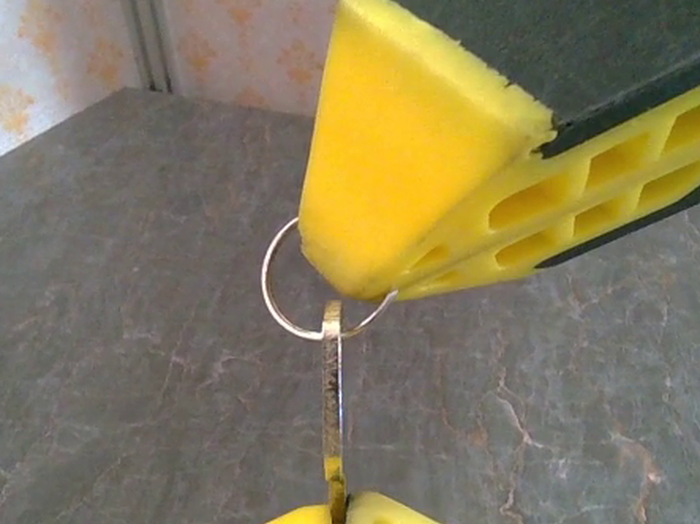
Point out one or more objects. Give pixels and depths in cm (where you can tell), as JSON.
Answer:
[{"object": "key ring", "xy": [275, 311]}, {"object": "table", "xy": [79, 316], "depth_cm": 43.0}]

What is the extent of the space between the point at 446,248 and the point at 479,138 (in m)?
0.018

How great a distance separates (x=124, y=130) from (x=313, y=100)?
21.5 cm

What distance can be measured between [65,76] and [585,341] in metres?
0.607

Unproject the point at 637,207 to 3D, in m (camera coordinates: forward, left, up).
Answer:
(0.101, -0.046, 0.009)

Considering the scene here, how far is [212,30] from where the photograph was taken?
29.39 inches

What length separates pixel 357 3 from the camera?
0.079 metres

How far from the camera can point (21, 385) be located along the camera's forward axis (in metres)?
0.379

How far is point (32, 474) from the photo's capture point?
12.88 inches

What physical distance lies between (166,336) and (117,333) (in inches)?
1.37

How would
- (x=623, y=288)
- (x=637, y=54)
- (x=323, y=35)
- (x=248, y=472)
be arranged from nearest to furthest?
(x=637, y=54) → (x=248, y=472) → (x=623, y=288) → (x=323, y=35)

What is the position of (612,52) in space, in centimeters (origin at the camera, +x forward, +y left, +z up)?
(6.8, -2.8, 2.2)

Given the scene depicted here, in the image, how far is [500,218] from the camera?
3.39 inches

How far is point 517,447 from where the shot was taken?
337 mm

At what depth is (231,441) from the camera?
34.4cm

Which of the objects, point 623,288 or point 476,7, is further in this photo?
point 623,288

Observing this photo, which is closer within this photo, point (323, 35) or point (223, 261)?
point (223, 261)

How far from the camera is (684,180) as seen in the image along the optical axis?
0.097 m
